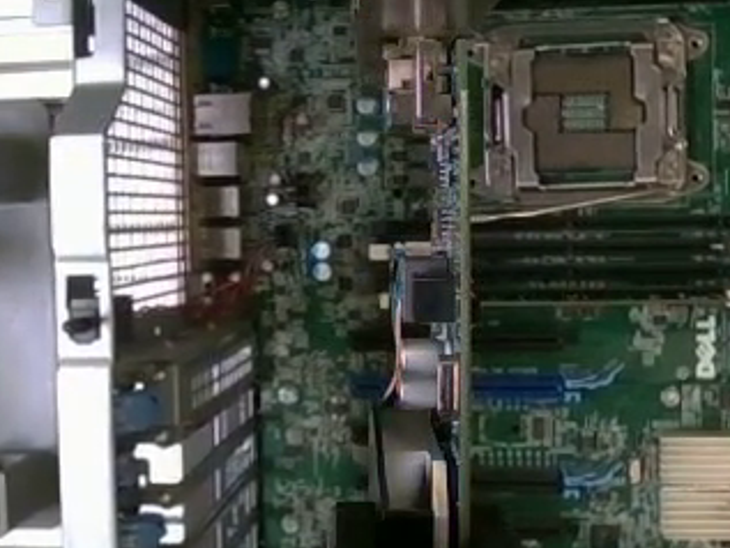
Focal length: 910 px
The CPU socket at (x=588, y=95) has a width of 8.1 cm.
